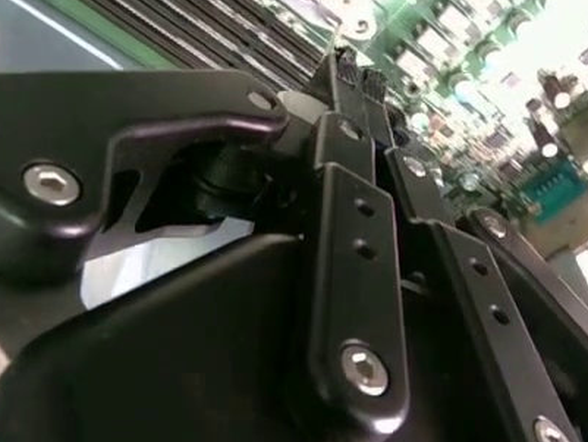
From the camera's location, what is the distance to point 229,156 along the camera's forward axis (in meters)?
0.12

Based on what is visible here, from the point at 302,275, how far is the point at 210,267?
0.54 inches

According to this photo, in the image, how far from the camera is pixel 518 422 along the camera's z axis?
2.98 inches

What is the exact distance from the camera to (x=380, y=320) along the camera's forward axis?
0.08m

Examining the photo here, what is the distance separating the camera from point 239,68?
21.9cm

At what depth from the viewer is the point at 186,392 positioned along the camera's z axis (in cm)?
6.5

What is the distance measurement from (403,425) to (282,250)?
0.109 ft

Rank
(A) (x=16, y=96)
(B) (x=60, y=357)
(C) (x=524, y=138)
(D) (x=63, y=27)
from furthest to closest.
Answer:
1. (C) (x=524, y=138)
2. (D) (x=63, y=27)
3. (A) (x=16, y=96)
4. (B) (x=60, y=357)

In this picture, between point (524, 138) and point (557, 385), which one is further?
point (524, 138)

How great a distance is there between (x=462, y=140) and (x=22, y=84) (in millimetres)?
186

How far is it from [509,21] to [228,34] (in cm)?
10.0

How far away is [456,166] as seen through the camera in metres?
0.25

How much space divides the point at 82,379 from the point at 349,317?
0.112 ft

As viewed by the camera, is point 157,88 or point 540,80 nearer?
point 157,88

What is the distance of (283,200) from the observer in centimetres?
12.1

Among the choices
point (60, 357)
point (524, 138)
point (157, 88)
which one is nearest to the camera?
point (60, 357)

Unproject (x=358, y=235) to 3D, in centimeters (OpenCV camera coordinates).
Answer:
(1.1, 0.2, 9.5)

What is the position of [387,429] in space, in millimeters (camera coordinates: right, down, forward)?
(11, 24, 68)

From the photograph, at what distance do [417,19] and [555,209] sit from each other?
3.99 inches

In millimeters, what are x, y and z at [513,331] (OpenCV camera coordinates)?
(36, 18, 94)

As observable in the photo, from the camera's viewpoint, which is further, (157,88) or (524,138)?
(524,138)

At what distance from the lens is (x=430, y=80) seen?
0.22 meters

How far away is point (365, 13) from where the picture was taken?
0.674 ft
